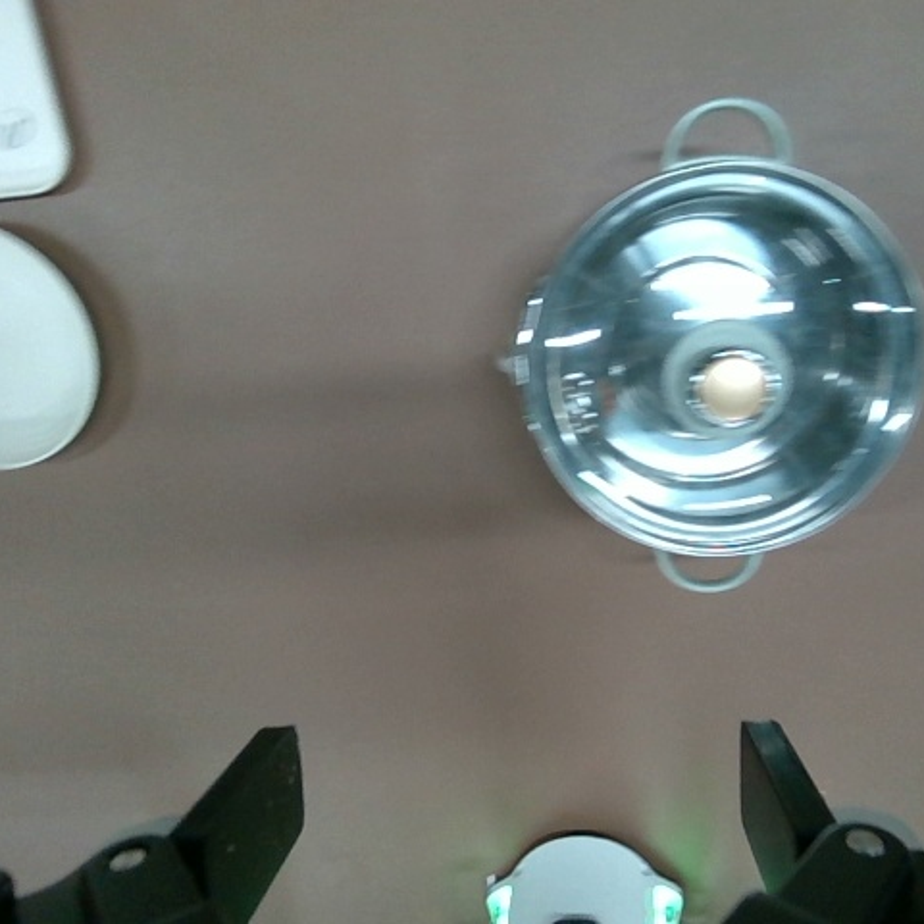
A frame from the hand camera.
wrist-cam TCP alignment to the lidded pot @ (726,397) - 4 inches to the right / 3 inches up
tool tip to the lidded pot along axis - 10 inches
